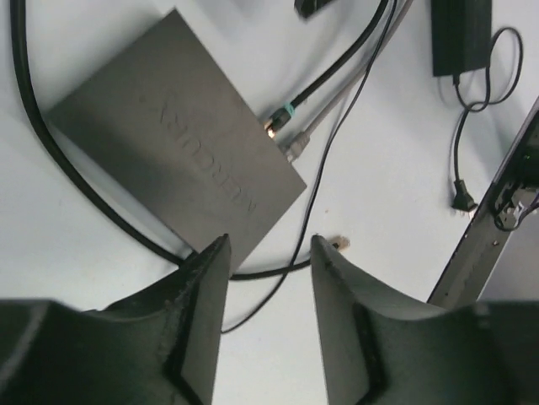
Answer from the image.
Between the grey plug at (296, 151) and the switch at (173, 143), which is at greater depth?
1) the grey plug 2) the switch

1

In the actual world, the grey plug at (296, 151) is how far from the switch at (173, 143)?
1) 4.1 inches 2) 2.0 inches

1

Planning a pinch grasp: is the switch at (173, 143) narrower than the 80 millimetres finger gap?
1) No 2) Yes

1

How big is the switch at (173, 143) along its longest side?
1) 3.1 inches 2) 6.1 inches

2

